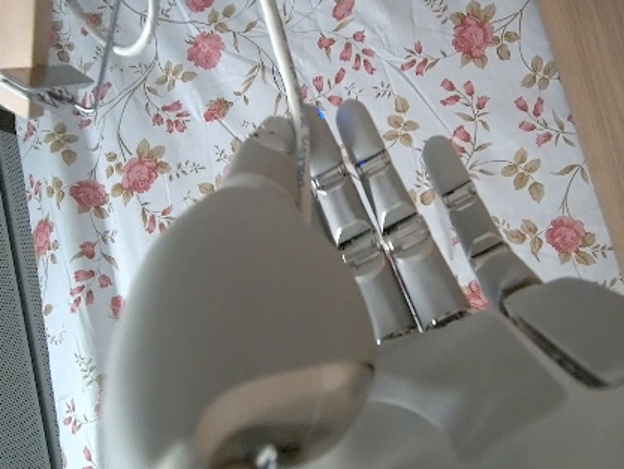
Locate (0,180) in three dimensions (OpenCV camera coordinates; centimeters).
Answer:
(-105.7, -16.5, 131.8)

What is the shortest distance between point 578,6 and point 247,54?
452mm

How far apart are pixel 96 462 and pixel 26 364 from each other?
35.73 inches

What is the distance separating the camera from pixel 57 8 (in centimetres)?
67.5

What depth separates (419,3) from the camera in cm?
49.2

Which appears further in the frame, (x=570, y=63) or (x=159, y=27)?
(x=159, y=27)

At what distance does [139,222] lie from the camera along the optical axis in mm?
554

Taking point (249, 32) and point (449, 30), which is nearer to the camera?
point (449, 30)

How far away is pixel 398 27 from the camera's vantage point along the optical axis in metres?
0.497

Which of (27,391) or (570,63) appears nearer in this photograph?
(570,63)

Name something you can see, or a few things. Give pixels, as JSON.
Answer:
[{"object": "Ethernet cable", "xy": [285, 54]}]

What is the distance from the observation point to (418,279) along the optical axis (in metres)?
0.113

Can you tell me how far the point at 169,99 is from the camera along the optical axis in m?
0.587

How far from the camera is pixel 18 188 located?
1.362m

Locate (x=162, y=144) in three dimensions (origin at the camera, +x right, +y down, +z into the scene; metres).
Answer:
(-0.231, -0.129, 0.572)

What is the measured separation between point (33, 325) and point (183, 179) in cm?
106.7

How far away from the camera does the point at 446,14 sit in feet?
1.569

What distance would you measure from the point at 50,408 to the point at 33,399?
0.058m
